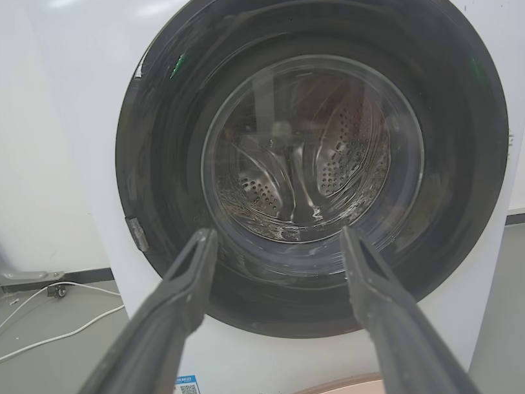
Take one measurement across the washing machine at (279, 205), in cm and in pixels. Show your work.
Real span ~ 60.3 cm
Endpoints: (90, 205), (506, 205)
Span in the image = 506 - 90 = 416 px
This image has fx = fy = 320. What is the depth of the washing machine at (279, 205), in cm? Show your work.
Depth = focal length * real span / span in the image = 320 * 60.3 / 416 = 46.4 cm
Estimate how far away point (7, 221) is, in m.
1.017
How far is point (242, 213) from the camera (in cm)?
48.5
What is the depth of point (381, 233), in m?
0.493
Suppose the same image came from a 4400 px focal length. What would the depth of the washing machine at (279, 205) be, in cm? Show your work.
Depth = focal length * real span / span in the image = 4400 * 60.3 / 416 = 637.8 cm
